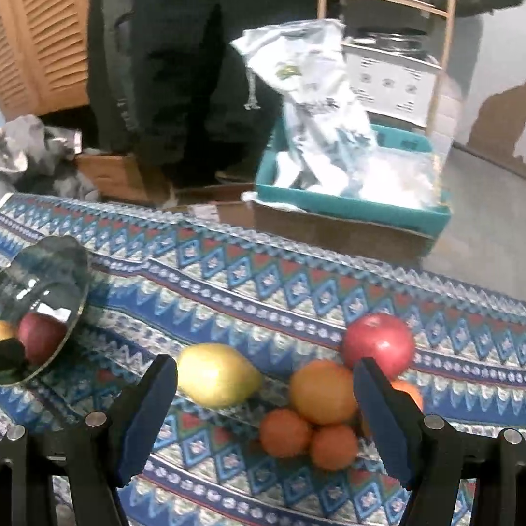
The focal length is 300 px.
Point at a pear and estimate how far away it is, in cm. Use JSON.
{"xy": [218, 376], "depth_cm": 25.1}
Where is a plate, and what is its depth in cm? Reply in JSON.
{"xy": [44, 277], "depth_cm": 38.5}
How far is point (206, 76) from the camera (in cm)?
49.8
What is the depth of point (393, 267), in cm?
34.2
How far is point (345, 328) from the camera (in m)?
0.33
